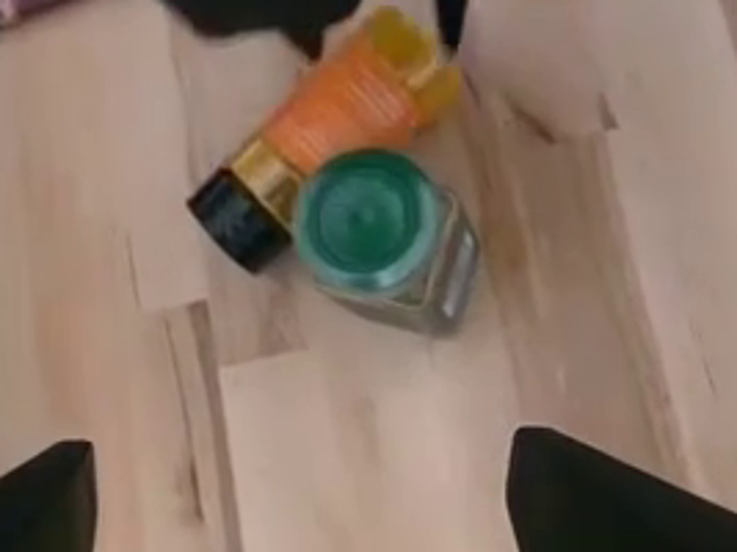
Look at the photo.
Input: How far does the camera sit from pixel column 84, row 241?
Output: From the lens, pixel column 84, row 241 is about 40.8 centimeters away.
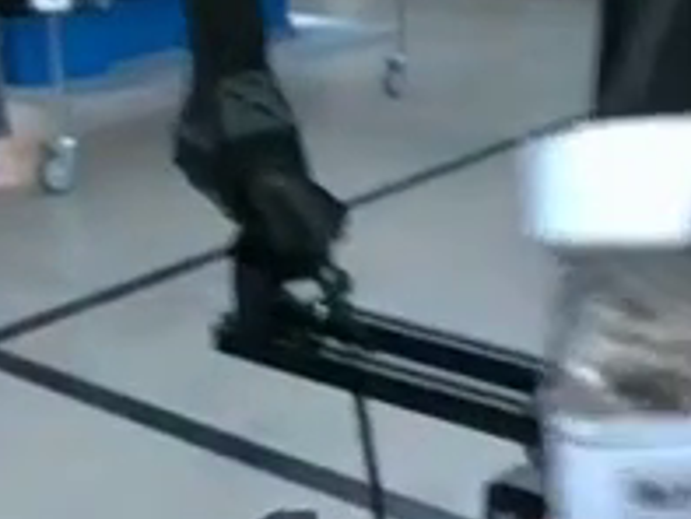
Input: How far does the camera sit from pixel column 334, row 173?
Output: From the lens, pixel column 334, row 173 is about 369.5 centimeters away.
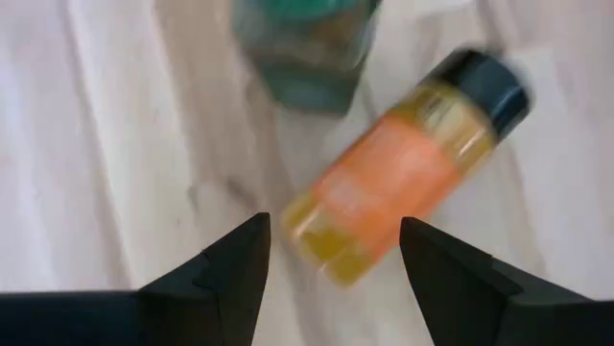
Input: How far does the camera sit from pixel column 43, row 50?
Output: From the lens, pixel column 43, row 50 is about 17.9 centimeters away.
